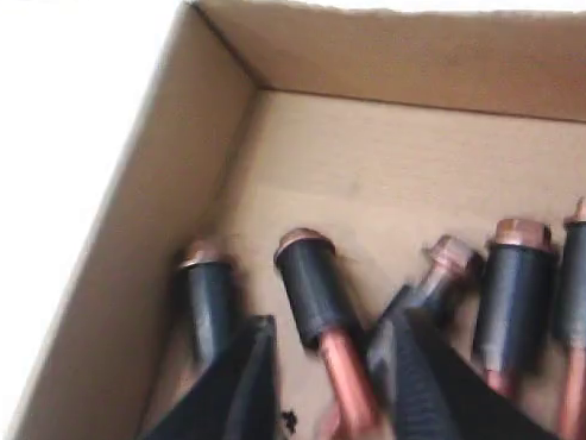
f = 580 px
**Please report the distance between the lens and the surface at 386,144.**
Maybe 216 mm.

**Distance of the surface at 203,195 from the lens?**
232 mm or so.

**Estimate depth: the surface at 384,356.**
That's 179 mm.

